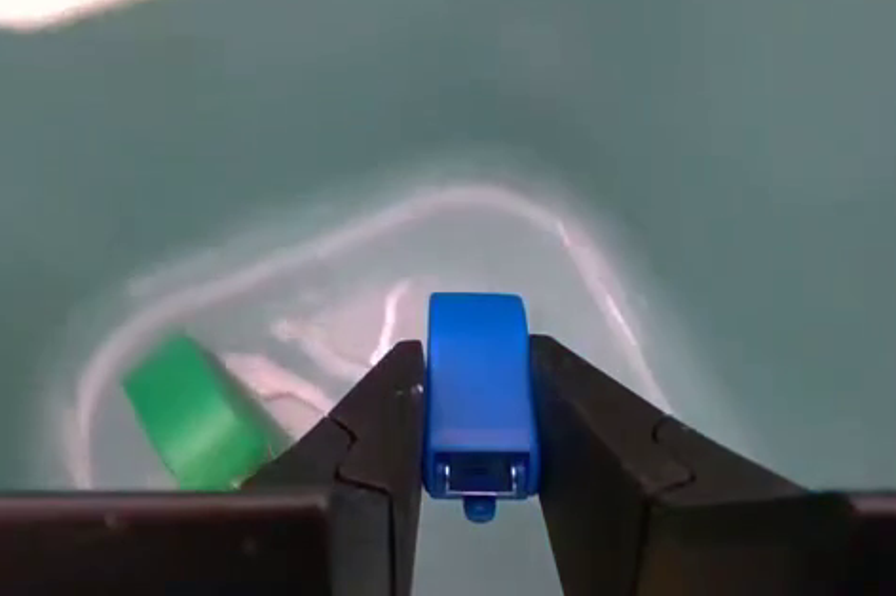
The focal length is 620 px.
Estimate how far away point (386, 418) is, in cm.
7.3
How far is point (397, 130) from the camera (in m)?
0.180
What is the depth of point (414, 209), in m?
0.171
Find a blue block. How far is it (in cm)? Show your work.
Pixel: (477, 395)
Opposite edges: (481, 293), (481, 521)
Size in pixels = 521 - 293 = 228 px
Actual size: about 3.7 cm
Distance = focal length * actual size / size in pixels = 620 * 3.7 / 228 = 10.1 cm
